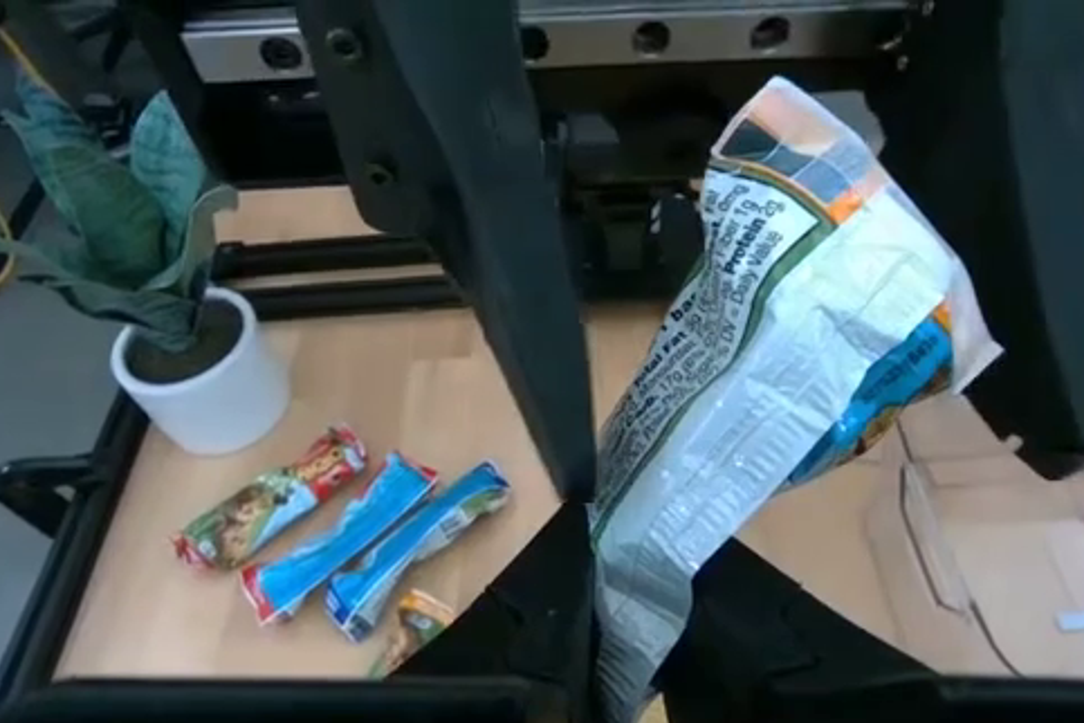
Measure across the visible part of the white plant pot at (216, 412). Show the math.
True size ≈ 8.7 cm
Opposite edges: (143, 410), (263, 344)
Size in pixels = √((263 - 143)² + (410 - 344)²) = 137 px
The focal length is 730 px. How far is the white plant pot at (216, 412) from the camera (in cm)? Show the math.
Depth = focal length × true size / size in pixels = 730 × 8.7 / 137 = 46.4 cm
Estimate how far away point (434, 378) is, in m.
0.546
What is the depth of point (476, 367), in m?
0.550
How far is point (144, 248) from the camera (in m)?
0.407
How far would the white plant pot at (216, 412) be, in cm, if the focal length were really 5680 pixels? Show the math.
Depth = focal length × true size / size in pixels = 5680 × 8.7 / 137 = 360.7 cm
